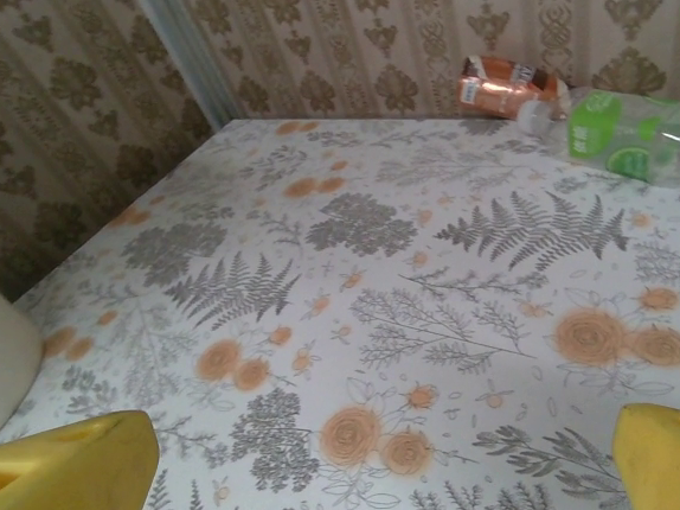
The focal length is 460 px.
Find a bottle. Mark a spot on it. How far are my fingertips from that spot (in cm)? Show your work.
Where the fingertips would meet: at (384, 429), depth ≈ 9.3 cm
Bottle: at (650, 140), depth ≈ 36.0 cm
Forward = object depth − fingertip depth = 36.0 − 9.3 = 26.7 cm
Right of the fingertips ≈ 21.3 cm
Down from the fingertips ≈ -12.4 cm
Total distance = √(forward² + right² + down²) = √(26.7² + 21.3² + (-12.4)²) = 36.3 cm
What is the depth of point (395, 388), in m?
0.323
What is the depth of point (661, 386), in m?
0.271
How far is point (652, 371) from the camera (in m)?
0.278
